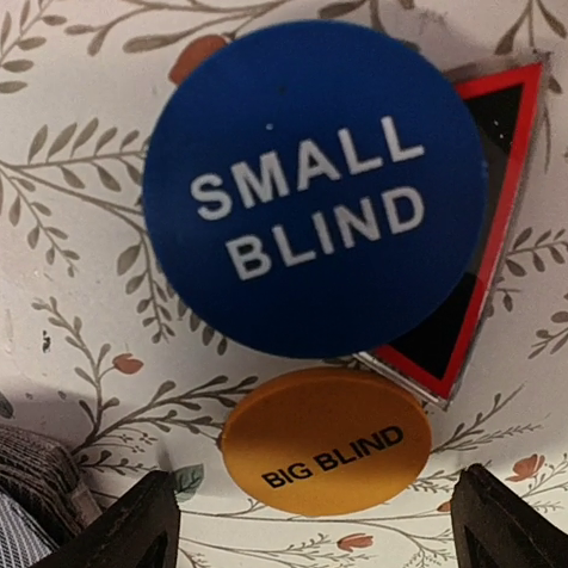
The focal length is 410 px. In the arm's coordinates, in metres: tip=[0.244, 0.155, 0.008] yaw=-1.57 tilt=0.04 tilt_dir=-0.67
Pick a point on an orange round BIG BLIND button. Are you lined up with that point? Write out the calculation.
Orange round BIG BLIND button: at (325, 440)
Spot straight below the gripper: (315, 492)
Offset right in the image ≈ 0.003 m
Offset up in the image ≈ 0.020 m
Image right, in the arm's axes = (cos(yaw), sin(yaw)) = (cos(-1.57), sin(-1.57)) = (0.001, -1.000)
Image up, in the arm's axes = (-sin(yaw), cos(yaw)) = (1.000, 0.001)
Move = offset right · image right + offset up · image up = 0.003 · (0.001, -1.000) + 0.020 · (1.000, 0.001) = (0.020, -0.003) m
Goal = tip + move = (0.244, 0.155) + (0.020, -0.003) = (0.264, 0.152) m
Distance to move = √(0.020² + (-0.003)²) = 0.02022 m
Lined up (within 0.02 m)? 0.02022 ≥ 0.02, so no
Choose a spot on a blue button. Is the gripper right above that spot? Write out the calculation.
Blue button: at (314, 178)
Spot straight below the gripper: (315, 492)
Offset right in the image ≈ 0.001 m
Offset up in the image ≈ 0.077 m
Image right, in the arm's axes = (cos(yaw), sin(yaw)) = (cos(-1.57), sin(-1.57)) = (0.001, -1.000)
Image up, in the arm's axes = (-sin(yaw), cos(yaw)) = (1.000, 0.001)
Move = offset right · image right + offset up · image up = 0.001 · (0.001, -1.000) + 0.077 · (1.000, 0.001) = (0.077, -0.001) m
Goal = tip + move = (0.244, 0.155) + (0.077, -0.001) = (0.321, 0.154) m
Distance to move = √(0.077² + (-0.001)²) = 0.077 m
Lined up (within 0.02 m)? 0.077 ≥ 0.02, so no
